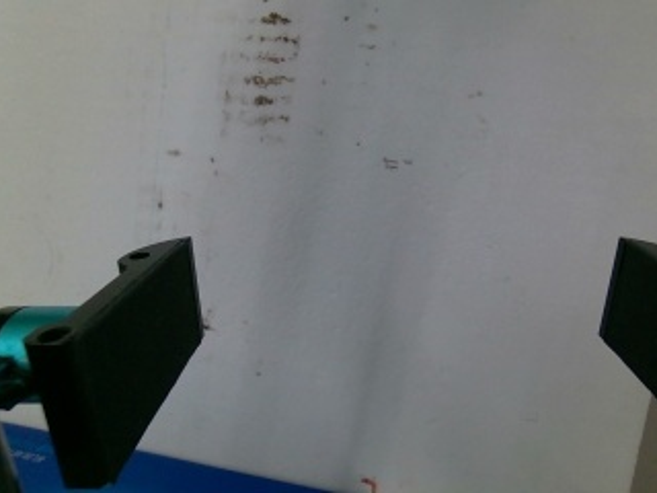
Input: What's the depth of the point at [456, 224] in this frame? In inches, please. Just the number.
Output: 9.6
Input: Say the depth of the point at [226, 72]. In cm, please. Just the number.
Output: 25.8
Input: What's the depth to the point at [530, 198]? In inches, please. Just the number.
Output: 9.3
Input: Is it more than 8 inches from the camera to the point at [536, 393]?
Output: yes
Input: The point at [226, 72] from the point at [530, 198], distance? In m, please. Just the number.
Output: 0.185
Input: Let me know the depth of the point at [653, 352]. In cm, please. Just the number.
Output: 8.2
